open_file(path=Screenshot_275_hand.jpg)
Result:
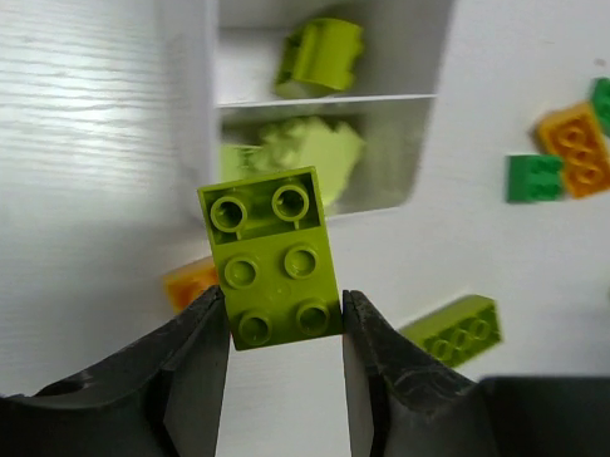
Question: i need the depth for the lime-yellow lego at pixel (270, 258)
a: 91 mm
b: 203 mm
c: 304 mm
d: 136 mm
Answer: d

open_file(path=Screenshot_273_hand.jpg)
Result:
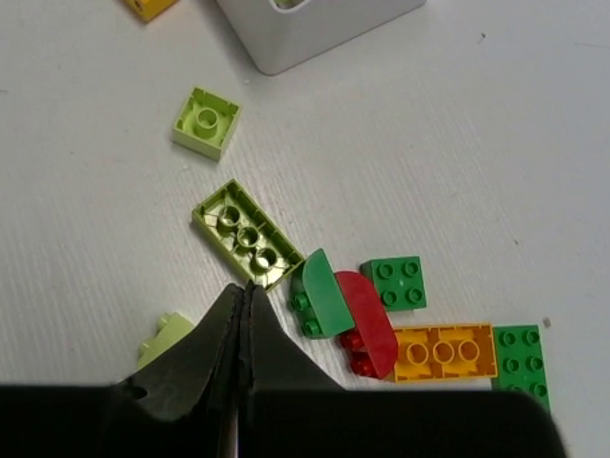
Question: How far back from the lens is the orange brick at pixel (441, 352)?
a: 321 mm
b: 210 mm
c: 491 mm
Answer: a

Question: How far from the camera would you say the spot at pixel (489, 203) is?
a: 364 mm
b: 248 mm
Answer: a

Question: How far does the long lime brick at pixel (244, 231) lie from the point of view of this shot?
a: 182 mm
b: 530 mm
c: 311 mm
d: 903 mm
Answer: c

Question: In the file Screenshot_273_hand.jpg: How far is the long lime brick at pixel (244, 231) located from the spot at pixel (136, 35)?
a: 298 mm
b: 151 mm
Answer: b

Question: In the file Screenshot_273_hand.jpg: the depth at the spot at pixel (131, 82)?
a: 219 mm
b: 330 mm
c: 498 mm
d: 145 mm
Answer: b

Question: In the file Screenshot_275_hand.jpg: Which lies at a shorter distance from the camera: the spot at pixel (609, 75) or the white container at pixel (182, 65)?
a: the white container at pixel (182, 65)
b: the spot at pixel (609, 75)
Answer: a

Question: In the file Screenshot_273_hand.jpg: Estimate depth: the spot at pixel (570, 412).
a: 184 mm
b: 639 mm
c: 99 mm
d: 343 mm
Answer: d

